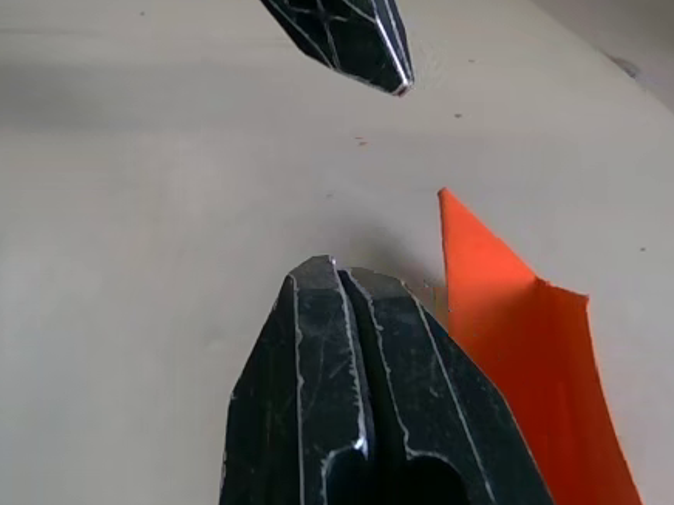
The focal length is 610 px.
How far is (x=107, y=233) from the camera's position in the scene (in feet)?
0.705

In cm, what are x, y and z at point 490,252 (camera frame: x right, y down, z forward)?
(5.3, 0.0, 21.2)

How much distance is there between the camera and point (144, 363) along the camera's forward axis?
7.06 inches

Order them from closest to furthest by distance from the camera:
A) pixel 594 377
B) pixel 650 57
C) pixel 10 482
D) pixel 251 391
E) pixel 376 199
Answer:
pixel 251 391
pixel 10 482
pixel 594 377
pixel 376 199
pixel 650 57

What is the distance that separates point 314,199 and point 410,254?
1.79 inches

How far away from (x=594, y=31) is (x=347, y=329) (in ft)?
1.396

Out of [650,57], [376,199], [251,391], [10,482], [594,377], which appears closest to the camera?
[251,391]

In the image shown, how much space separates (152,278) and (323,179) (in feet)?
0.289

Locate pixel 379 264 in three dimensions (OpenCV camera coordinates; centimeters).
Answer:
(1.5, 0.4, 22.5)

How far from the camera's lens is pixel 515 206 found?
10.30 inches

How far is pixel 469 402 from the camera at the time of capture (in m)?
0.067

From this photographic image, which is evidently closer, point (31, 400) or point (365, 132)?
point (31, 400)

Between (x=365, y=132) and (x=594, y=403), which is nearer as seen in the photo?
(x=594, y=403)

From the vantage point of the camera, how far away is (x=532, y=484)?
60 mm

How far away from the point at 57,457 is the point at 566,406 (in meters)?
0.136

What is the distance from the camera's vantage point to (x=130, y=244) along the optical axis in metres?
0.213

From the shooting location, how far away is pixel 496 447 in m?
0.063

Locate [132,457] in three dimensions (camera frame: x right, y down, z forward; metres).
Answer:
(-0.054, 0.054, 0.159)

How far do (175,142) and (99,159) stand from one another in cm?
3.4

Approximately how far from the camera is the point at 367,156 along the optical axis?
0.274 meters

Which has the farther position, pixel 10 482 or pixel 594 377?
pixel 594 377

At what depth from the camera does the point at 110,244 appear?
21.1 centimetres

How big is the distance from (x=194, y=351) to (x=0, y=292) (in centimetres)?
6.7
